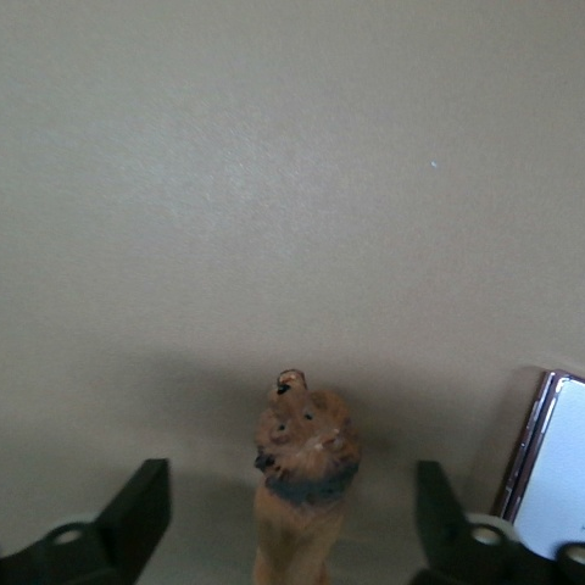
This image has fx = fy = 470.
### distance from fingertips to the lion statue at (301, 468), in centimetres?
about 2.3 cm

